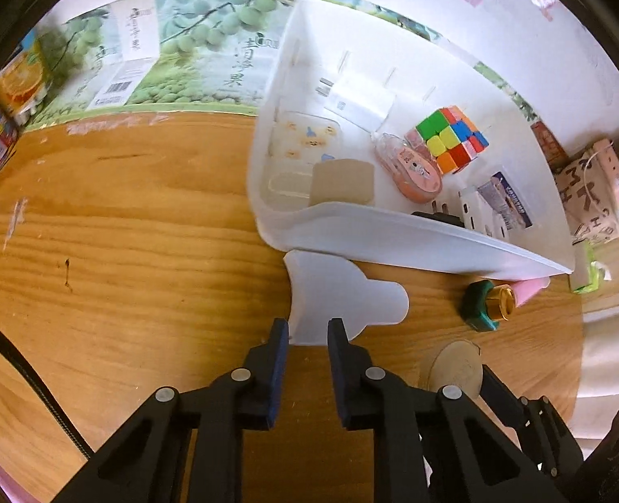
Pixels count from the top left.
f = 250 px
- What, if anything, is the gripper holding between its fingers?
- Nothing visible
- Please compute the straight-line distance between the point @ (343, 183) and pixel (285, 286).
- Straight line: 3.0 inches.
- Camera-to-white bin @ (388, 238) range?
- 4.6 inches, roughly.
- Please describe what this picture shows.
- A black two-fingered gripper is positioned above a wooden table, near a flat whitish object and a white bin containing a colourful puzzle cube and other small items.
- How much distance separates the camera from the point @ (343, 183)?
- Its depth is about 4.9 inches.
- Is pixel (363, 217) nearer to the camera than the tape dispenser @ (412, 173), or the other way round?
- Pretty sure it's pixel (363, 217).
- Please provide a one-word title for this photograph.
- Tabletop
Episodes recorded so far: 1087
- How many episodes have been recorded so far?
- A total of 1087 episodes have been recorded so far.
